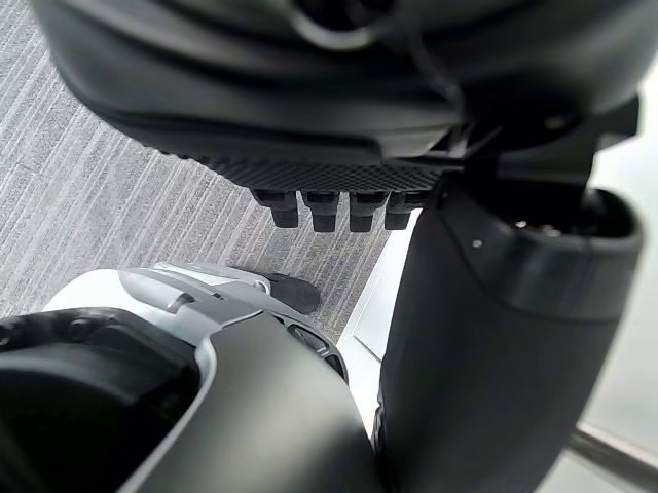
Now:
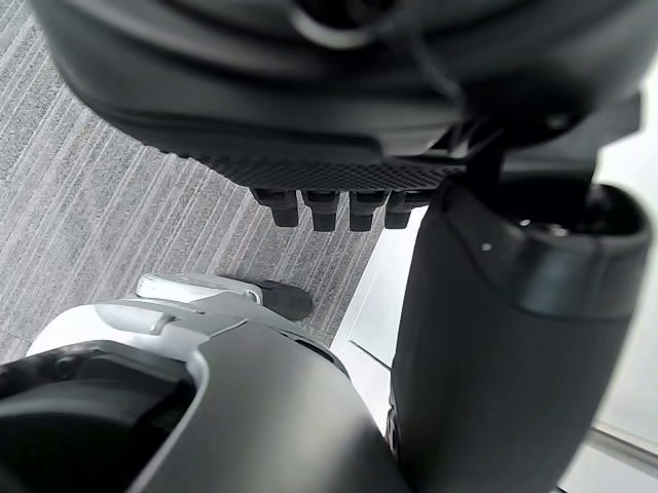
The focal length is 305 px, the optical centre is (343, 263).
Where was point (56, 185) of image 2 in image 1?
[83, 178]
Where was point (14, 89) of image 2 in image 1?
[49, 90]
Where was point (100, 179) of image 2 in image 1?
[122, 172]
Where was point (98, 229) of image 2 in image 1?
[119, 220]
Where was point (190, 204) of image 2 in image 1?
[204, 197]
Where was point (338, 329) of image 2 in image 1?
[346, 324]
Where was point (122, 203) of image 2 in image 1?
[142, 196]
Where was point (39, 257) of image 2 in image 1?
[66, 245]
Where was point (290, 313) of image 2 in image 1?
[298, 306]
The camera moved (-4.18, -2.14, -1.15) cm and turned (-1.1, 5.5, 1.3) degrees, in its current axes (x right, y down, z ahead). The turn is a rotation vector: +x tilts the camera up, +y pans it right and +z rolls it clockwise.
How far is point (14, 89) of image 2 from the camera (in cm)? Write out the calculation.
Same point in image 1: (49, 90)
Lens distortion: too large to triangulate
Depth: about 51.0 cm
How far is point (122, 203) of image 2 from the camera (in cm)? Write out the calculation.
Same point in image 1: (142, 196)
Lens distortion: small
With the camera's turn undone = (142, 196) rotated by (1.1, -5.5, -1.3) degrees = (94, 190)
Parallax in x = 94 - 122 = -28 px
Pixels from centre = 94 - 343 = -249 px
Depth = (focal length * move right - pixels from centre * move ahead) / parallax = (305 * (-4.18) - (-249) * (-1.15)) / (-28) = (-1274.9 - 286.35) / (-28) = -1561.25 / (-28) = 55.8 cm
